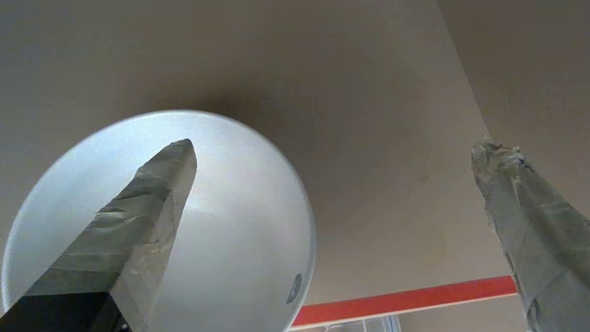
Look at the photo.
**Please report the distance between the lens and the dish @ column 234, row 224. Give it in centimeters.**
19.7 centimeters

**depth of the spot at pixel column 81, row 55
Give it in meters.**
0.264 meters

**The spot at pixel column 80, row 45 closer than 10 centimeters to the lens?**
nope

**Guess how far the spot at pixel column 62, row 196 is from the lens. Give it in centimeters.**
16.9 centimeters

